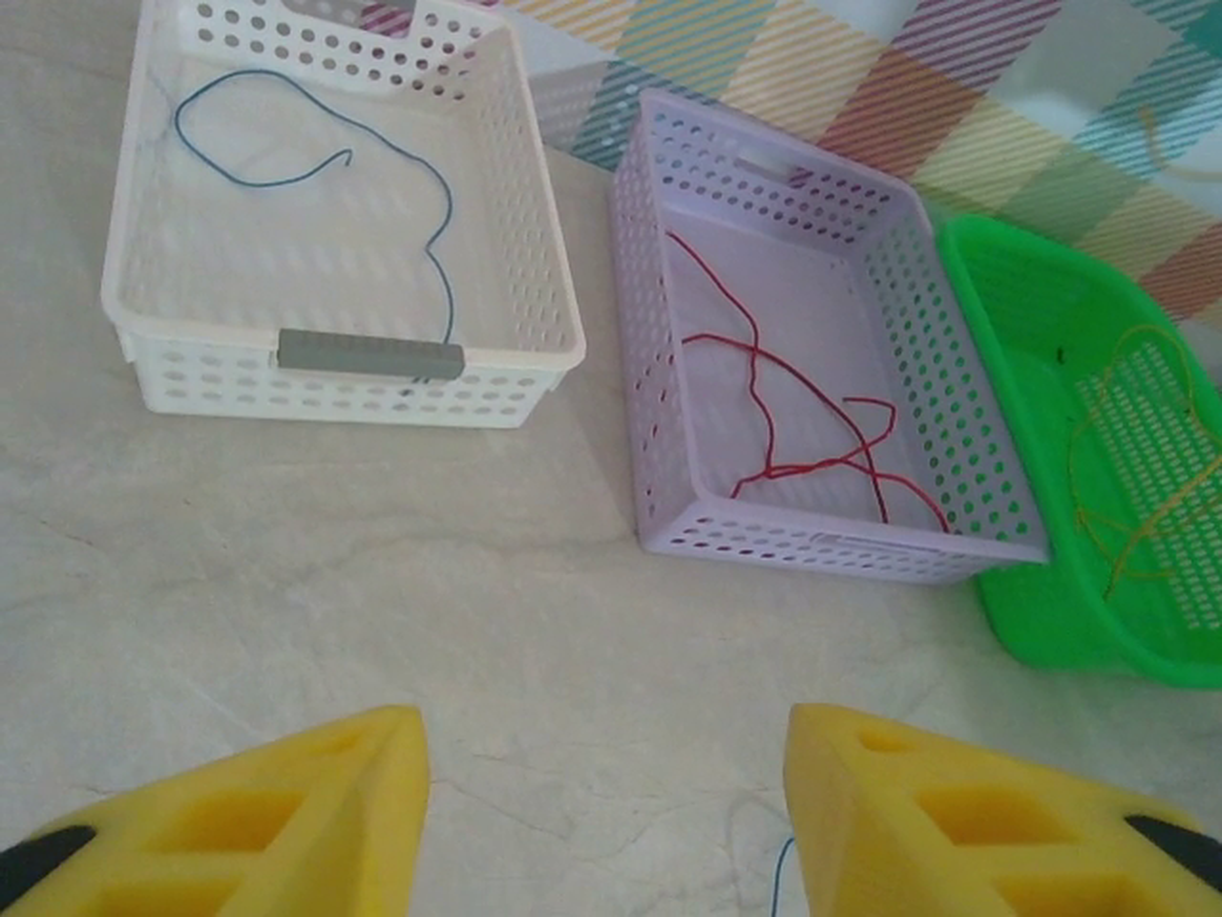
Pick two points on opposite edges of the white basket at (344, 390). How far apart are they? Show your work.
True size: about 21.3 cm
Edge pixels: (111, 213), (558, 213)
Size in the image = 558 - 111 = 447 px
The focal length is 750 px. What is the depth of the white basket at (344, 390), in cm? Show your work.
Distance from the camera = focal length * true size / size in the image = 750 * 21.3 / 447 = 35.7 cm
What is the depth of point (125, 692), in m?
0.30
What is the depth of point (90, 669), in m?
0.30
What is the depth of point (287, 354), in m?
0.31
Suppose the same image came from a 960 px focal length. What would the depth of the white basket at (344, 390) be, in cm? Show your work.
Distance from the camera = focal length * true size / size in the image = 960 * 21.3 / 447 = 45.7 cm
